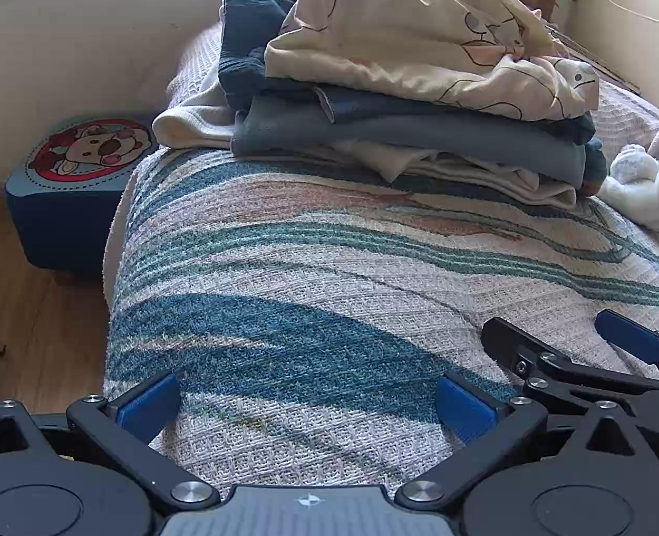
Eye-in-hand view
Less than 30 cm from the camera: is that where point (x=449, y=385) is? yes
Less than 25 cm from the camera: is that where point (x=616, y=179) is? no
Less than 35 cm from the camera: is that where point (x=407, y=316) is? yes
